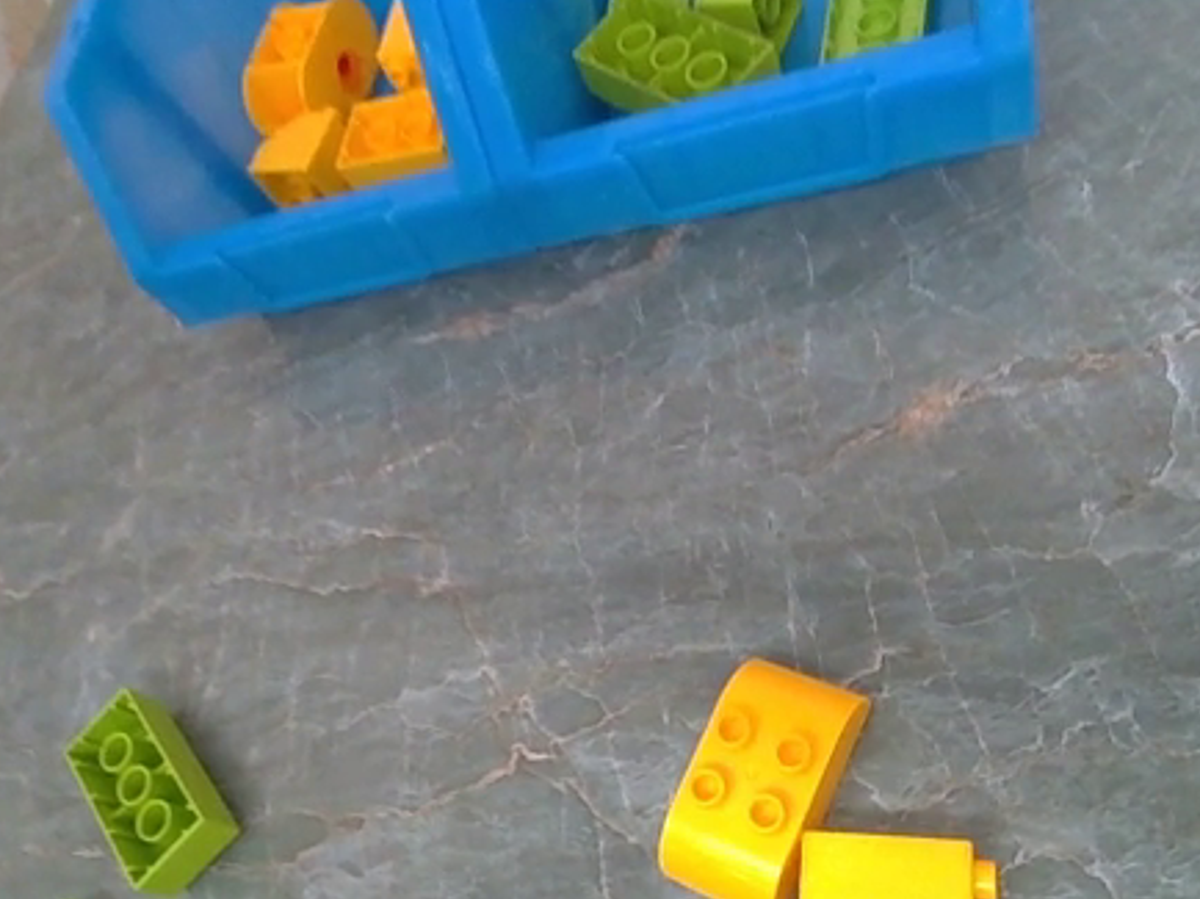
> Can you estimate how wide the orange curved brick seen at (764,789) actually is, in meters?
0.035 meters
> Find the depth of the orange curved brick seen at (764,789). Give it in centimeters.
26.5 centimeters
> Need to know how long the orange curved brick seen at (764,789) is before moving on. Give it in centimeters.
6.1 centimeters
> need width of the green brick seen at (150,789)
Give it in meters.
0.037 meters
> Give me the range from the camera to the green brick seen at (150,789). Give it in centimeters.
34.7 centimeters
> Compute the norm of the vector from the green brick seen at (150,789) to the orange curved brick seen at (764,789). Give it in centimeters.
19.6 centimeters
